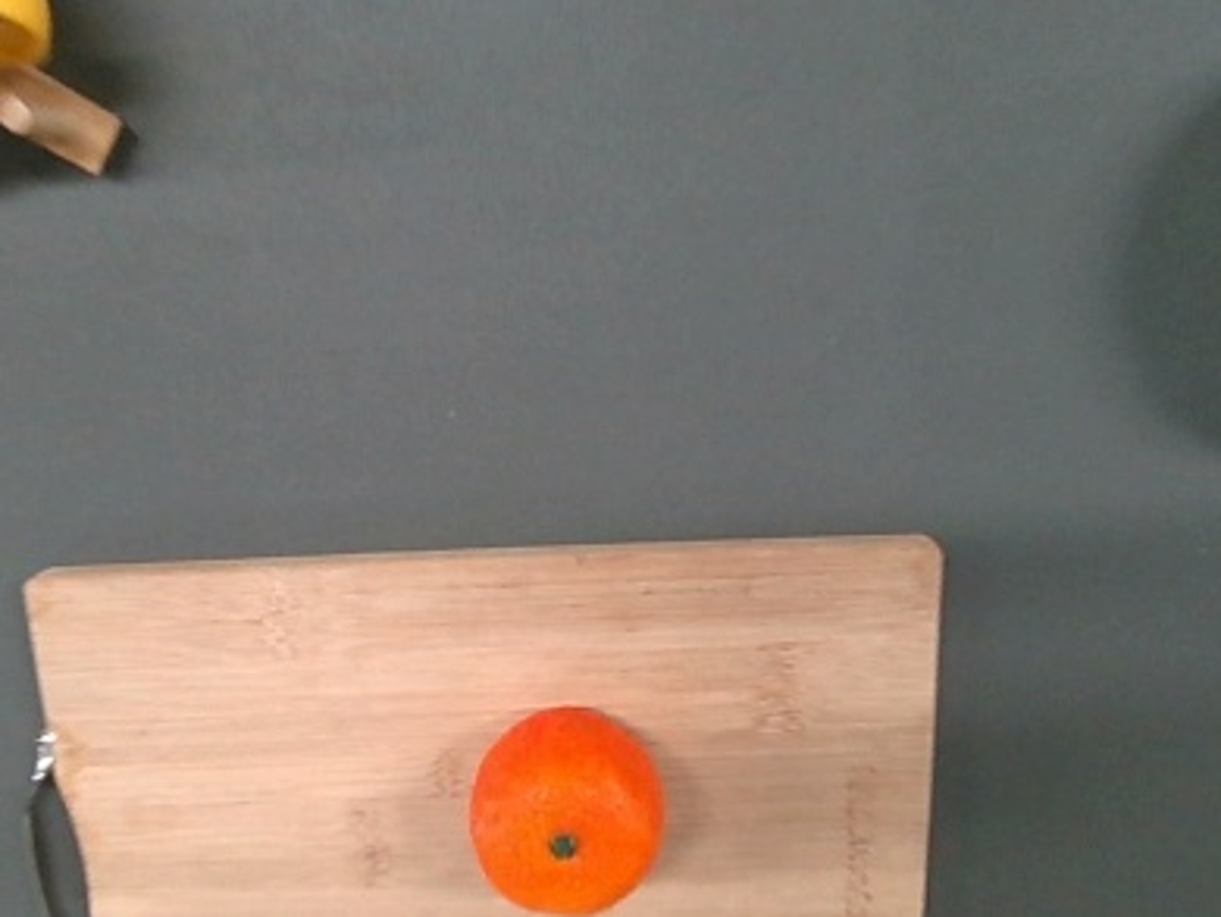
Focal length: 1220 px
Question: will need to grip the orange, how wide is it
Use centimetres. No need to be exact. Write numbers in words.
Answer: seven centimetres

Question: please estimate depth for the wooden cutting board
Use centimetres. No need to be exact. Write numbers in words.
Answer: forty-six centimetres

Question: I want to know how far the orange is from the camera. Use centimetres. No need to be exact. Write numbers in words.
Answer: forty centimetres

